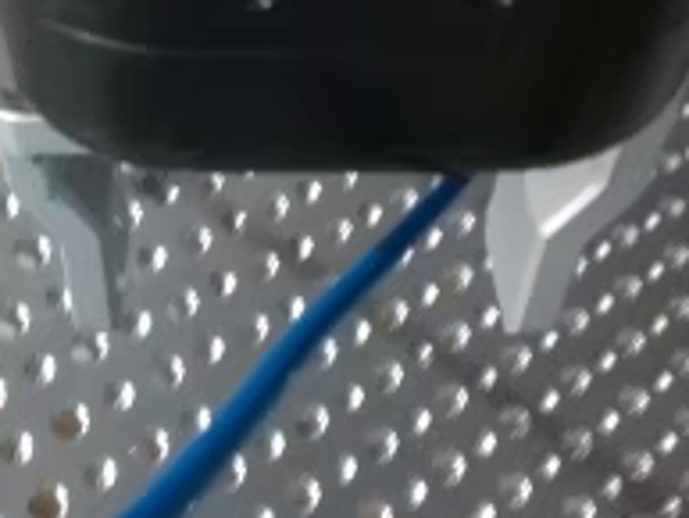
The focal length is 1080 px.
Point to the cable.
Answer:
[290, 348]

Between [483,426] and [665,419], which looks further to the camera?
[665,419]

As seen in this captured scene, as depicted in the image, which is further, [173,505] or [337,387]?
[337,387]

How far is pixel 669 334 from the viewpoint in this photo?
0.351 meters

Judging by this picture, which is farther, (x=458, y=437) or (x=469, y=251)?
(x=469, y=251)

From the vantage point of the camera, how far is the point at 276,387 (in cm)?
27.7

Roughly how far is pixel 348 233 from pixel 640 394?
10.0 cm

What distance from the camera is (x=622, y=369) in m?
0.334

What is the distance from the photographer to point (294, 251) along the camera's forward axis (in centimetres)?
30.0

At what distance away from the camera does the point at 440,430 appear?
294mm

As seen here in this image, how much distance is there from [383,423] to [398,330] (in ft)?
0.094

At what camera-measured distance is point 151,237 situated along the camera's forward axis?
0.920 ft

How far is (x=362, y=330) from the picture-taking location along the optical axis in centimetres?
29.7

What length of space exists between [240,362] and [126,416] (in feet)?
0.114

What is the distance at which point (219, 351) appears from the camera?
273mm

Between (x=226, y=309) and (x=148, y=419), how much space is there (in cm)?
3.9

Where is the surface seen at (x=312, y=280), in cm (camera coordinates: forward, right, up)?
(29.8, -0.9, -0.6)

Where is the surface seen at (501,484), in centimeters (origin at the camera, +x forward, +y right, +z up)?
(29.5, 4.1, -5.9)
